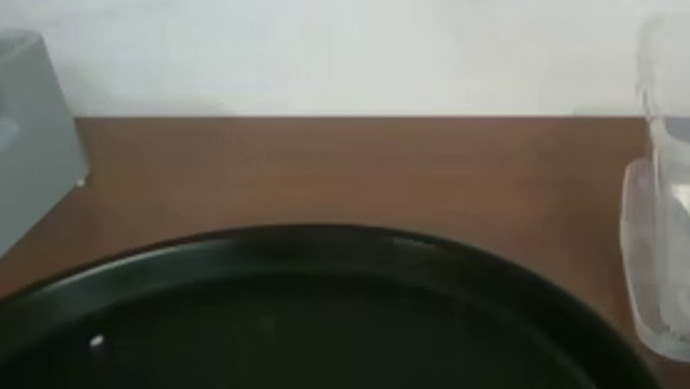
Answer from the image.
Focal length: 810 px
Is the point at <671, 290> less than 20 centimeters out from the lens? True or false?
False.
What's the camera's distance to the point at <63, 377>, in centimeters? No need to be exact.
Approximately 39 centimeters.
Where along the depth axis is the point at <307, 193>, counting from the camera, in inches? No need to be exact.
Approximately 21 inches.
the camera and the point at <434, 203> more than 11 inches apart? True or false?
True.
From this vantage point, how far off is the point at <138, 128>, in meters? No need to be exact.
Approximately 0.67 meters.
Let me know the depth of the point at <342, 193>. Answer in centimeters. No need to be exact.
Approximately 54 centimeters.
